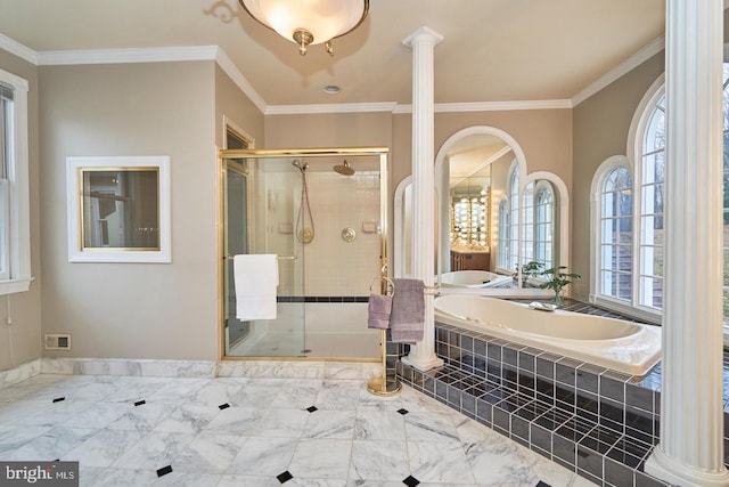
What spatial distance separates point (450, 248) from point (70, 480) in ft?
10.6

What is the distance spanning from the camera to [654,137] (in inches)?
104

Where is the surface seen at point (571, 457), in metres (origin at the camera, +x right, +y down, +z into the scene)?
(0.98, 1.01, 1.52)

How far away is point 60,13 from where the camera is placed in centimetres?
212

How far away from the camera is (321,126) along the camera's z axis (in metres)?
3.65

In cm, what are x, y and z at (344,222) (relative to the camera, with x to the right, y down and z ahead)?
(-21, -21, 334)

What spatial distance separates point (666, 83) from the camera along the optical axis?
121cm

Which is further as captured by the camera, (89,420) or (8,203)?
(8,203)

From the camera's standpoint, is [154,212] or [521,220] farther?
[521,220]

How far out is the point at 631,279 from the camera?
2791 mm

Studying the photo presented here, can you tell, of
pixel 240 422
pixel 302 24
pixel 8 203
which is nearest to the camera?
pixel 302 24

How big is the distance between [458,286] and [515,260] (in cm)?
70

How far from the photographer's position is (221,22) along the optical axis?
2.21m

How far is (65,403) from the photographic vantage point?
2188 millimetres

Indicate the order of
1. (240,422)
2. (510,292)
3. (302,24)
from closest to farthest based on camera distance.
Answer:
(302,24) < (240,422) < (510,292)

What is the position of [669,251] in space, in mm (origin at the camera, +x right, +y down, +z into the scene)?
(1147, 30, 1208)

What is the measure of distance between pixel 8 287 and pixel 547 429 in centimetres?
374

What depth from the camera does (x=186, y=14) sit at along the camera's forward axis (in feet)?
7.03

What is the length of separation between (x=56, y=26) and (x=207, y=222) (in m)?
1.66

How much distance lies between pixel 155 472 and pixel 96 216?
2094 mm

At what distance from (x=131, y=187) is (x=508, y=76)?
344 cm

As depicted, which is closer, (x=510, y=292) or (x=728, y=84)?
(x=728, y=84)

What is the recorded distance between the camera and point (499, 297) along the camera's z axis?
3.42 meters
